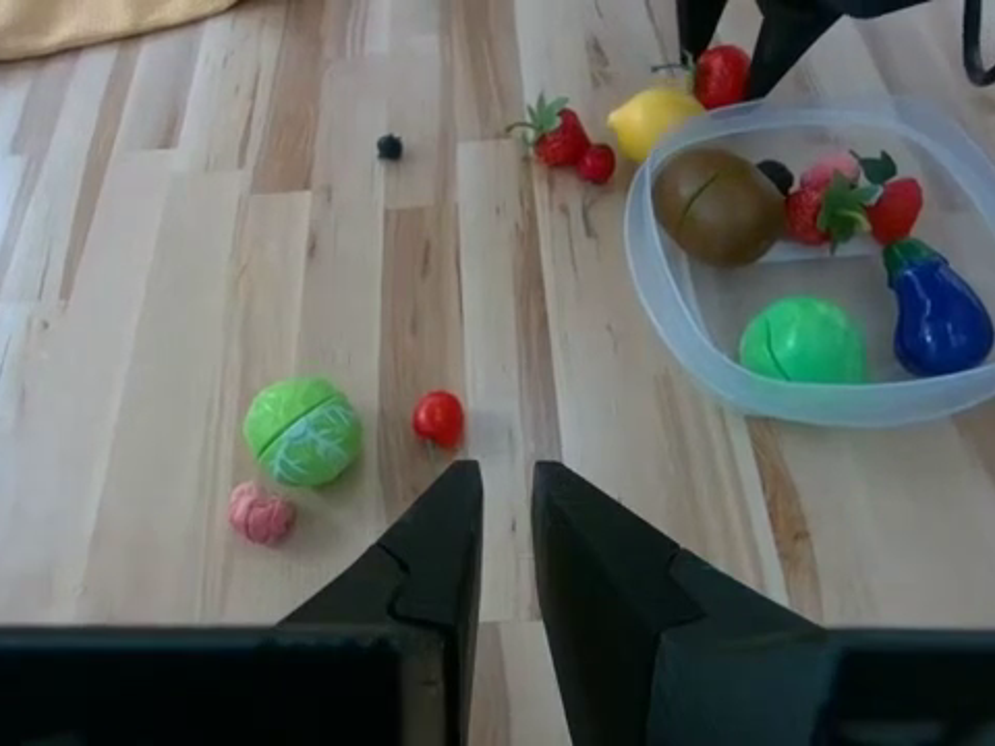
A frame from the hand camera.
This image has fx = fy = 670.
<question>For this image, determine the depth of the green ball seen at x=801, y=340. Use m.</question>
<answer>About 0.292 m.</answer>
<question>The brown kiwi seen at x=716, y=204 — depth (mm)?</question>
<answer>331 mm, roughly.</answer>
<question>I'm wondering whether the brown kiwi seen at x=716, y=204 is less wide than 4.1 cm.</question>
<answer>nope</answer>
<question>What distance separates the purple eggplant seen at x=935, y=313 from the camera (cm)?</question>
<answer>30.2 cm, roughly.</answer>
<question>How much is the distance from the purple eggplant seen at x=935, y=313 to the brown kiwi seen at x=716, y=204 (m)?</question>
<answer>I get 0.110 m.</answer>
